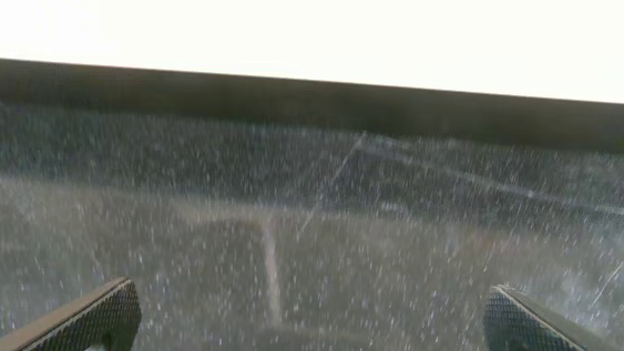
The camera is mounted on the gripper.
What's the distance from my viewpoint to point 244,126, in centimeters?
About 36.7 cm.
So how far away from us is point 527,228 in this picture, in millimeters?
270 mm or so.
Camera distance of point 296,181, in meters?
Roughly 0.308 m from the viewpoint.
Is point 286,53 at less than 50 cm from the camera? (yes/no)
Yes
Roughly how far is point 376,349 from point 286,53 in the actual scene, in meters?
They're about 0.221 m apart.
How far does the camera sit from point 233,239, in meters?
Close to 0.262 m.
